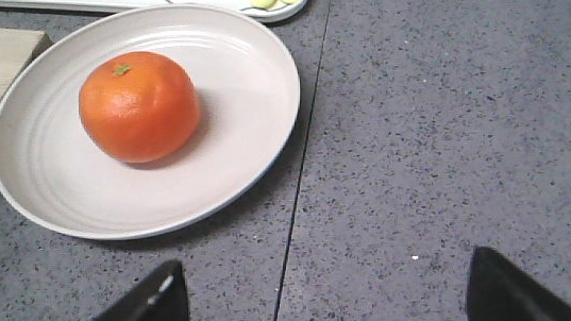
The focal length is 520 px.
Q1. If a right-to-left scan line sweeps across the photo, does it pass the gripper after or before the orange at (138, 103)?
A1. before

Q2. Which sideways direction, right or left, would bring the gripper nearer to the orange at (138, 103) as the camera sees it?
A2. left

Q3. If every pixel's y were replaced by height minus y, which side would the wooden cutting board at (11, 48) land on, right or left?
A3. left

